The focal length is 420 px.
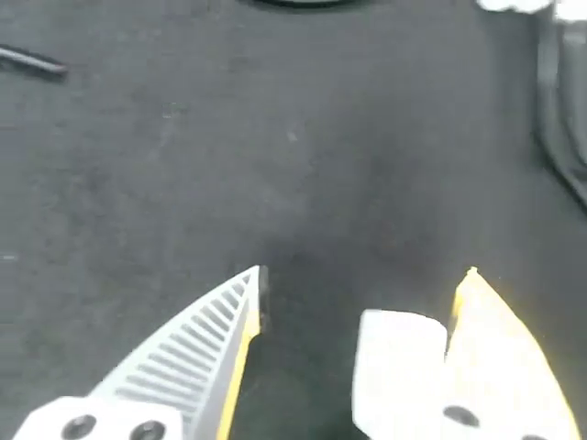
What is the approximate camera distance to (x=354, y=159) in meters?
0.184

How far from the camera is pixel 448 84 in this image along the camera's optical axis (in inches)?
7.94

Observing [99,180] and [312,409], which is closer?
[99,180]

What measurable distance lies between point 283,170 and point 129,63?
0.227 ft

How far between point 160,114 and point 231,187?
3.8cm

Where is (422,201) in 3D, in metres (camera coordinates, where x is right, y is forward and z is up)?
(0.066, 0.198, 0.008)

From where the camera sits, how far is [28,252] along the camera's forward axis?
0.453 feet

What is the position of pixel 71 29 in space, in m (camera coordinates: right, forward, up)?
(-0.072, 0.142, 0.064)

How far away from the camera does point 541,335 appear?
0.228 metres

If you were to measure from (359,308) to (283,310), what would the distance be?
3.7cm

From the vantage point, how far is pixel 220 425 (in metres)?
0.085

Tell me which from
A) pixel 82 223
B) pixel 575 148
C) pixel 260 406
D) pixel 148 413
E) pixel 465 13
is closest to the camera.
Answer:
pixel 148 413

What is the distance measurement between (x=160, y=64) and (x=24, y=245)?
0.078m

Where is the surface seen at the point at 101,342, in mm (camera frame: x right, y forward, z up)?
(-64, 146, -44)

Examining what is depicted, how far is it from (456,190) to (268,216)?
0.325 ft

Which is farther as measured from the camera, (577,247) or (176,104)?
(577,247)

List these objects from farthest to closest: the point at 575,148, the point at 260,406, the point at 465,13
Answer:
the point at 575,148, the point at 465,13, the point at 260,406

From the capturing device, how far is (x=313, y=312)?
0.580 ft

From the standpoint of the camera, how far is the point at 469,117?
20.7cm

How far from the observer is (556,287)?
9.13 inches

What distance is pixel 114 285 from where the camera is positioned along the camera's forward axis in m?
0.148

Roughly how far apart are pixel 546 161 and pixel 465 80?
6.9 cm

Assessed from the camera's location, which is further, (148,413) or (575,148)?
(575,148)
